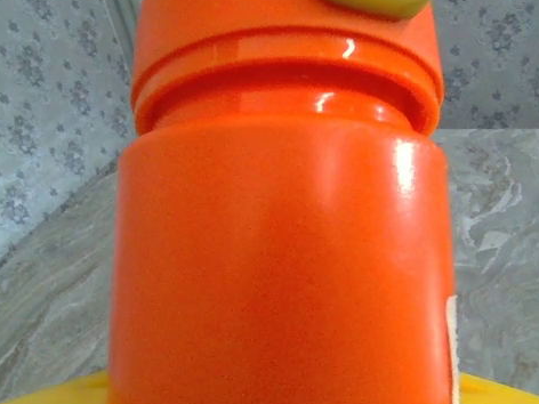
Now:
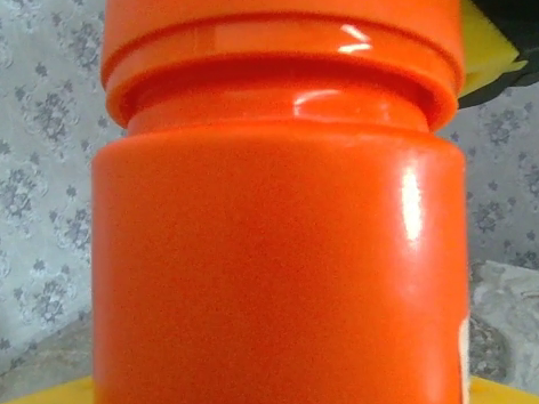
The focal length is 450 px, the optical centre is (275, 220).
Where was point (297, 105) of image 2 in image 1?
moved
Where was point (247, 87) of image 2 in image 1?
moved
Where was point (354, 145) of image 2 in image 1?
moved
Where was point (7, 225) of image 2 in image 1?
out of view
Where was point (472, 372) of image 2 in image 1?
hidden
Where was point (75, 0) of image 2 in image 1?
out of view
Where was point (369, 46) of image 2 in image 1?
moved
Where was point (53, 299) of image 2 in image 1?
out of view
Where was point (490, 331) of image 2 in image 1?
hidden
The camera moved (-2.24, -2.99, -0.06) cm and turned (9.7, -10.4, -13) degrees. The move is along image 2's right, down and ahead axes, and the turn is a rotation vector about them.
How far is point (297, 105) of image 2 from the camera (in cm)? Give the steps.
Match in image 1: it moved, so can't triangulate
Depth ≈ 5.2 cm
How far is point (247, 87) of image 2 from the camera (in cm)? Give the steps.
Match in image 1: it moved, so can't triangulate
Depth ≈ 5.2 cm
